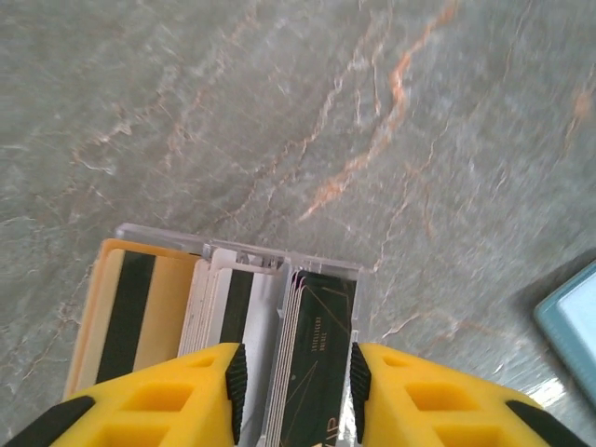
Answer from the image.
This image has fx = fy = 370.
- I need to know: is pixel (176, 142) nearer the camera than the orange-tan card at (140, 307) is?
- no
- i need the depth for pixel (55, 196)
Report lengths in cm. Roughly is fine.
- 20 centimetres
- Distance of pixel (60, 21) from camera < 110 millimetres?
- no
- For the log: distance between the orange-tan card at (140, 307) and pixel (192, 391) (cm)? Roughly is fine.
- 8 centimetres
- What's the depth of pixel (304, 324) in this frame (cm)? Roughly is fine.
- 15 centimetres
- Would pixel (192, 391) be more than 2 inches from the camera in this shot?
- yes
